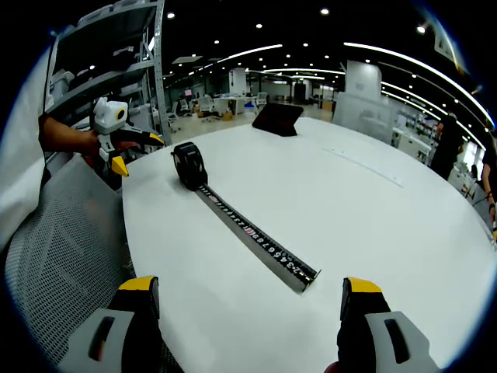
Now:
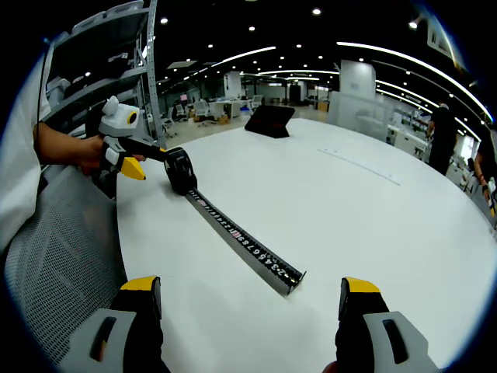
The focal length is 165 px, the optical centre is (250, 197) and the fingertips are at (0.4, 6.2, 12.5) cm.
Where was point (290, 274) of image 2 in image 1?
[305, 272]
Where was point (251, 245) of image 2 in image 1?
[266, 243]
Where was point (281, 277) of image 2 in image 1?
[296, 275]
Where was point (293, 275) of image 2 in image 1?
[308, 273]
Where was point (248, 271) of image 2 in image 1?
[262, 269]
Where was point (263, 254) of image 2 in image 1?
[278, 252]
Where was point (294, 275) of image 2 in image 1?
[309, 273]
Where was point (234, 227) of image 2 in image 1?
[248, 224]
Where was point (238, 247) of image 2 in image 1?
[252, 245]
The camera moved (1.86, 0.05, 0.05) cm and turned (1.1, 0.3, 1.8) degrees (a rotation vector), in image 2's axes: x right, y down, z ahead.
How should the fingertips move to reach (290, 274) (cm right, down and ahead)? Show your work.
Match in image 1: (305, 272)
Lens distortion: too large to triangulate
Depth by eye ≈ 15.6 cm
Right of the camera ≈ 4.2 cm
Down from the camera ≈ 8.1 cm
From the fingertips = (right, down, depth) - fingertips = (4.2, 8.1, 15.6) - (0.4, 6.2, 12.5) = (3.8, 1.9, 3.1) cm
Between the fingers? no
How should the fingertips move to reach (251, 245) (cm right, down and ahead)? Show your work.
Match in image 1: (266, 243)
Lens distortion: small
With the camera's turn undone = (266, 243) rotated by (-1.1, -0.3, -1.8) degrees = (267, 246)
Parallax in x = 267 - 251 = 16 px
Pixels from centre = 267 - 250 = 17 px
Depth = (focal length × move right - pixels from centre × move ahead) / parallax = (165 × 1.86 - 17 × 0.05) / 16 = (306.9 - 0.85) / 16 = 306.05 / 16 = 19.1 cm
Right of the camera = (x - centre x) × depth / focal length = (251 - 250) × 19.1 / 165 = 0.1 cm
Down from the camera = (y - centre y) × depth / focal length = (245 - 197) × 19.1 / 165 = 5.6 cm
From the fingertips = (right, down, depth) - fingertips = (0.1, 5.6, 19.1) - (0.4, 6.2, 12.5) = (-0.3, -0.6, 6.6) cm
Between the fingers? no
